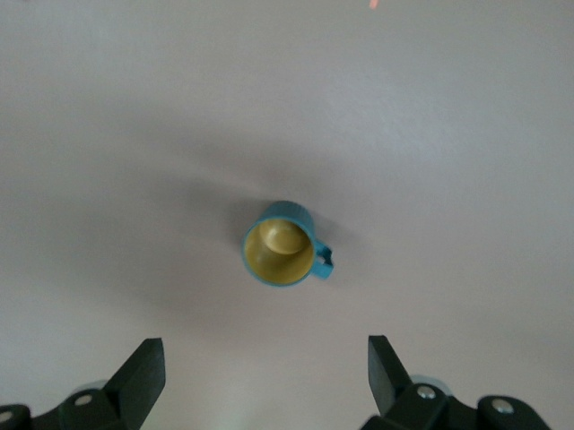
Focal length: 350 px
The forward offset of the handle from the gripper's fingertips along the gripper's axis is 24.0 cm.
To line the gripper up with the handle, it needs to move 5.1 cm to the right.
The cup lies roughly 31.1 cm from the fingertips.
